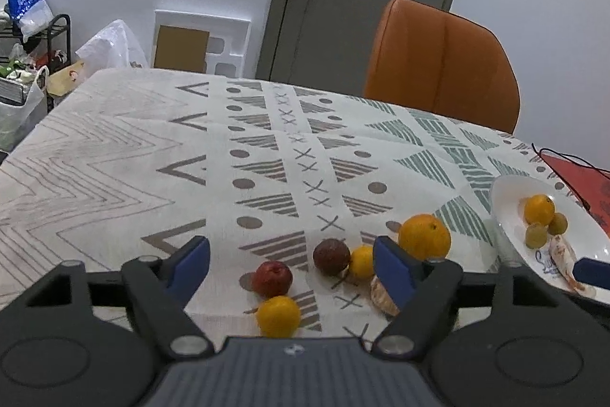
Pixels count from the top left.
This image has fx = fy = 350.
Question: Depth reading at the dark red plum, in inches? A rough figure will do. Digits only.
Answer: 8

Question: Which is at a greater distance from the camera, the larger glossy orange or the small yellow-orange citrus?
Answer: larger glossy orange

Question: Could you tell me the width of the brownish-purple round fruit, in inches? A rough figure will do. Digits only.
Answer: 1

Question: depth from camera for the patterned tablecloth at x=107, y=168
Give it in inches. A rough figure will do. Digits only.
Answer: 10

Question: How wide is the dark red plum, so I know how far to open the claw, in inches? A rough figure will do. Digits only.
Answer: 1

